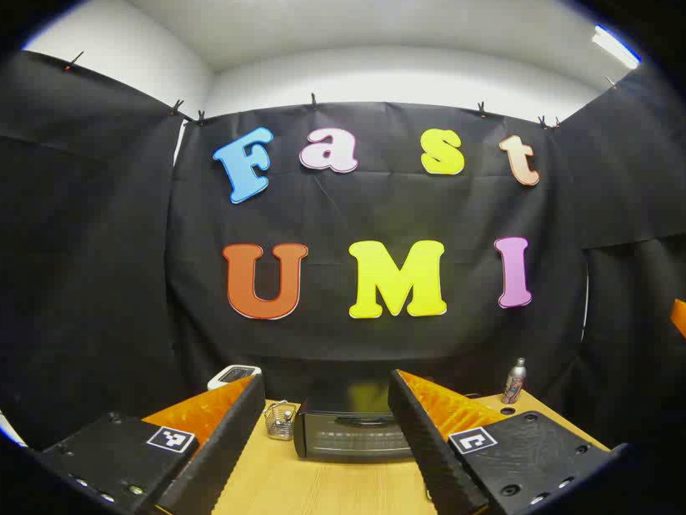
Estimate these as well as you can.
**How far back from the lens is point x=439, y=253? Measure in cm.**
85.3

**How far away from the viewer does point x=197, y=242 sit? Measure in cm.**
89.7

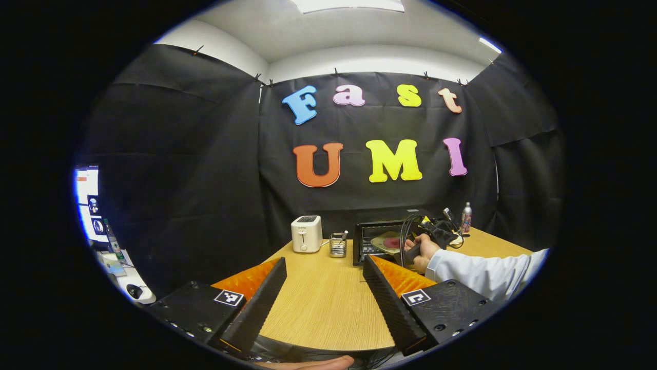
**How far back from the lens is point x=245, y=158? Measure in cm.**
92.1

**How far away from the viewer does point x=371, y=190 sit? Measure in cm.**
91.7

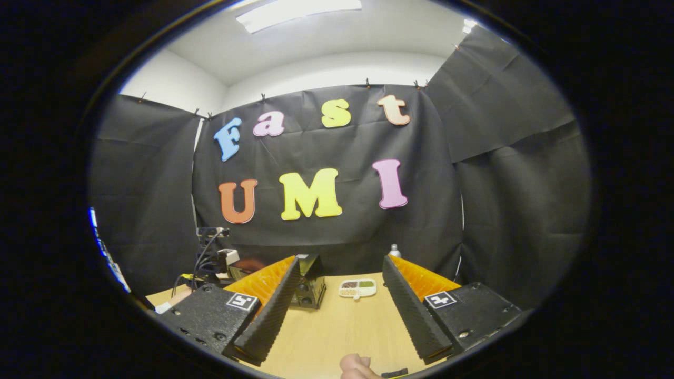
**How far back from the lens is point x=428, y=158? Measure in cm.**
91.1

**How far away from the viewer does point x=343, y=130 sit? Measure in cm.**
97.6

